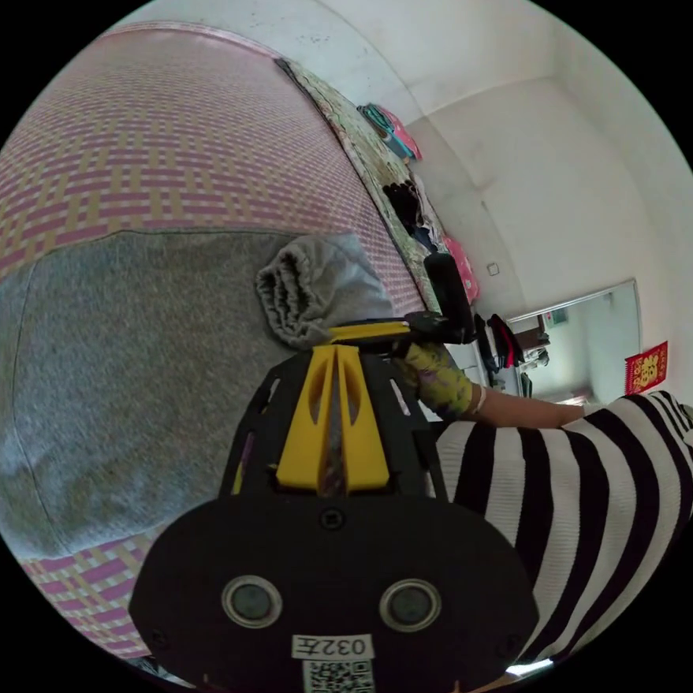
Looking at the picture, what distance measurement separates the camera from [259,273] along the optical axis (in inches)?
10.87

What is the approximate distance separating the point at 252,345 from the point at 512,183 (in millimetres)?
2624

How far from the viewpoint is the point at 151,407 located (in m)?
0.149

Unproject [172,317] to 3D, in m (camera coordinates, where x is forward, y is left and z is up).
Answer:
(0.184, 0.178, 0.030)

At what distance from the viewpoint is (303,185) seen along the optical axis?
1.498 ft

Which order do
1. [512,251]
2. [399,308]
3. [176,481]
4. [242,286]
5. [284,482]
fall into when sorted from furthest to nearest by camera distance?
[512,251]
[399,308]
[242,286]
[176,481]
[284,482]

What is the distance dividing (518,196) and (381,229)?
1.951m

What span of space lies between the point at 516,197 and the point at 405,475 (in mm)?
2619

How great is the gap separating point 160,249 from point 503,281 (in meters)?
2.553

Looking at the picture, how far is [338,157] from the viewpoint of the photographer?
0.710 m

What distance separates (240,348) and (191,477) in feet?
0.490

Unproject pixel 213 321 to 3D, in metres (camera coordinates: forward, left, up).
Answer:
(0.220, 0.149, 0.028)

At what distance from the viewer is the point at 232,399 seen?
0.214 meters

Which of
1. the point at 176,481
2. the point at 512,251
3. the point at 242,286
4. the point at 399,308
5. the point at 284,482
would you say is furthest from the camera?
the point at 512,251

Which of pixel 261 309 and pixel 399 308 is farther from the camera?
pixel 399 308

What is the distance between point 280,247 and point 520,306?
8.155ft

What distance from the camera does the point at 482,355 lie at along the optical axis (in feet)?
5.944

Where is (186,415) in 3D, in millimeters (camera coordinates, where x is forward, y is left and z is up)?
(172, 152, -66)

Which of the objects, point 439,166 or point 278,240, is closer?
point 278,240

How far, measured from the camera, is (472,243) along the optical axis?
1.907m

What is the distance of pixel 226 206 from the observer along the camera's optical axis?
28.1 centimetres

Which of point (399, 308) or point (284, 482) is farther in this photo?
point (399, 308)

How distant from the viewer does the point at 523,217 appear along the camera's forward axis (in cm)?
151.2
